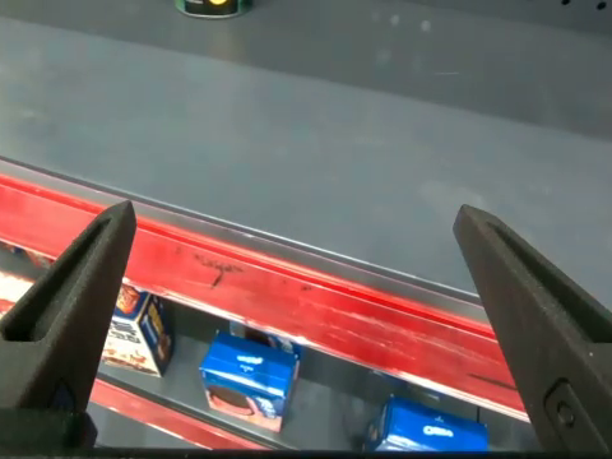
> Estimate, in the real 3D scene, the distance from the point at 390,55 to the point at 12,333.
310 mm
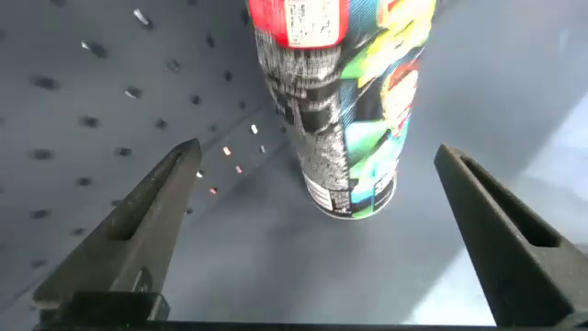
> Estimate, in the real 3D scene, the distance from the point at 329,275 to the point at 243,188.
91 mm
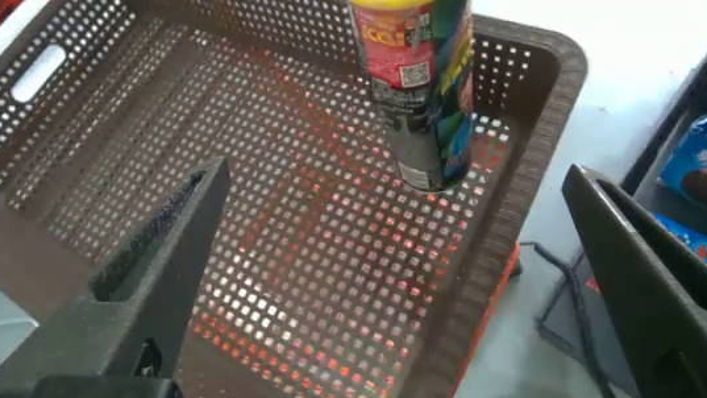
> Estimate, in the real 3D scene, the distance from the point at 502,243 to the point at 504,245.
2 mm
